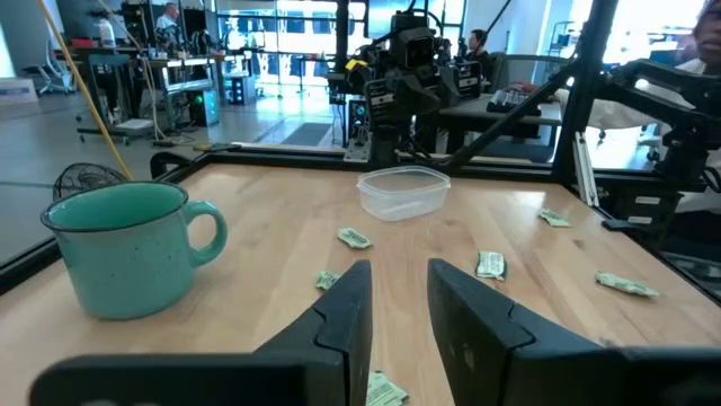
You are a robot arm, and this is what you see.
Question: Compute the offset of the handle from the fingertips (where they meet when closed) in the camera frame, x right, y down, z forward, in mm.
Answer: (-176, -16, 253)

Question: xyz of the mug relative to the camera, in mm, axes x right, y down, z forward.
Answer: (-201, 29, 287)

